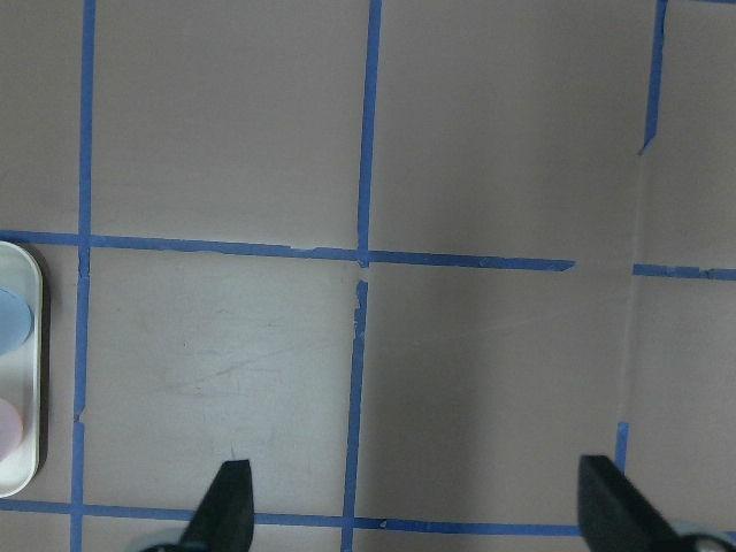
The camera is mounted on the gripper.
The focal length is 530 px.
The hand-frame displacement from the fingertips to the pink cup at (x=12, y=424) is 31.9 centimetres left, 10.0 centimetres down and 27.8 centimetres forward.
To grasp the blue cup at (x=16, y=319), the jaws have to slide left.
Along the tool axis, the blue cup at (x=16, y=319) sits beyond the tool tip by 27.9 centimetres.
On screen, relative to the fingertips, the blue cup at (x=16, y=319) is higher.
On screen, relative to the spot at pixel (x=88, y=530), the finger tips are higher.
